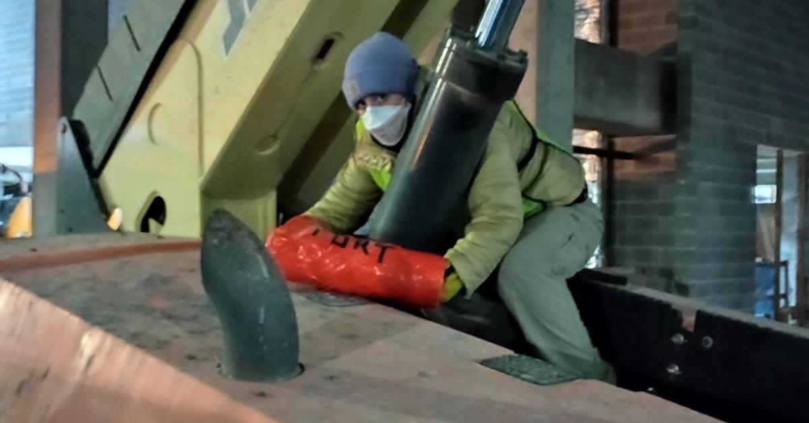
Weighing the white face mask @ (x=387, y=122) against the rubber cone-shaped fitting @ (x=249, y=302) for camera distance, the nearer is the rubber cone-shaped fitting.
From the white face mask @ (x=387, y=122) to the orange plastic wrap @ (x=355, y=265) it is 0.5 m.
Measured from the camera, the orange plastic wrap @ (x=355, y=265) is 3.2 m away.
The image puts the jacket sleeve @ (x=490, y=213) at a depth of 3.4 m.
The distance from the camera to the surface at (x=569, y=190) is 3.8 m.
